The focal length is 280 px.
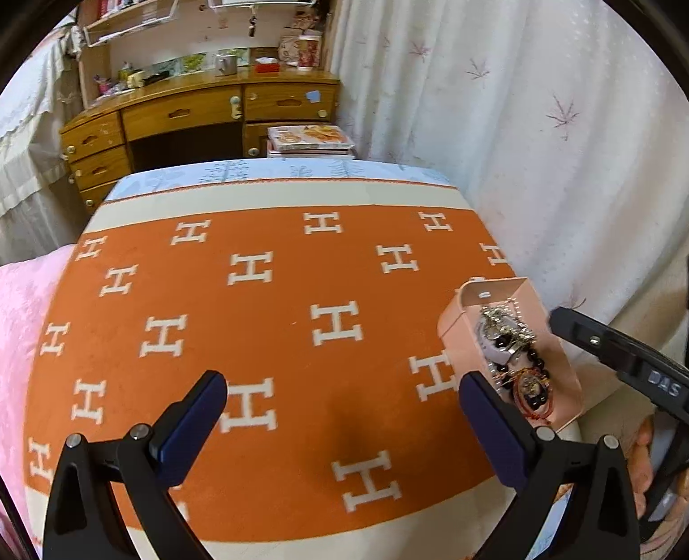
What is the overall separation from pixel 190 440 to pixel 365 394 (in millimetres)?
175

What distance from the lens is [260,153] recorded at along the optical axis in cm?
98.0

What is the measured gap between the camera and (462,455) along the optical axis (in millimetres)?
194

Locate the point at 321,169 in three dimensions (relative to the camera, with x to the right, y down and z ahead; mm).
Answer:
(-40, -193, 454)

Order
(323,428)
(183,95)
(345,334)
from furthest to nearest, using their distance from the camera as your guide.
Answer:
(183,95) > (345,334) > (323,428)

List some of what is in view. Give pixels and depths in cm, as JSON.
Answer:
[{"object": "orange blanket", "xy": [269, 332], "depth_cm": 24.7}, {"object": "pale curtain", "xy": [543, 126], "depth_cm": 25.8}, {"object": "pink box", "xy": [561, 350], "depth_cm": 23.1}]

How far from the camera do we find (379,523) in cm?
15.1

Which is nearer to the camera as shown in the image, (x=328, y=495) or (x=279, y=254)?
(x=328, y=495)

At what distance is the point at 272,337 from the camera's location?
0.244m

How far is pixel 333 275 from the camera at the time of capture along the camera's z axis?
0.303m

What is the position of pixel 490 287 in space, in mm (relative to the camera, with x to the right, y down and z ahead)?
(165, 7, 281)

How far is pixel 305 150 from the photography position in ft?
2.515

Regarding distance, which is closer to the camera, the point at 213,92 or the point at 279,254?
the point at 279,254

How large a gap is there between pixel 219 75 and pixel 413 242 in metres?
1.077

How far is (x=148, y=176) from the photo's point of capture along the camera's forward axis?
0.394 metres

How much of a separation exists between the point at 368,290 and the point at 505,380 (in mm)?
177

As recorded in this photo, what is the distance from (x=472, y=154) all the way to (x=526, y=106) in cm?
19.5

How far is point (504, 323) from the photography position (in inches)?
10.80
